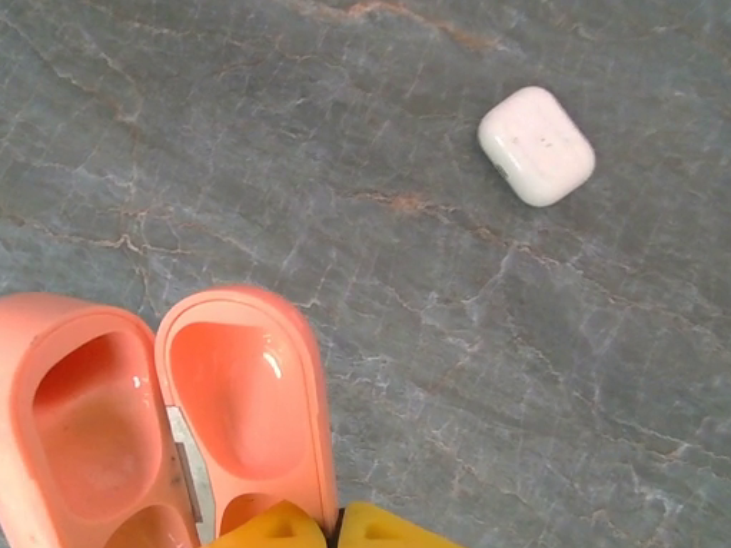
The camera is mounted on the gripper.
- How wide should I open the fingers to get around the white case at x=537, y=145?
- 4.3cm
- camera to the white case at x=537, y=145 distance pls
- 28.5cm
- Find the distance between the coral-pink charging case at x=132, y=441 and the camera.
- 8.4cm
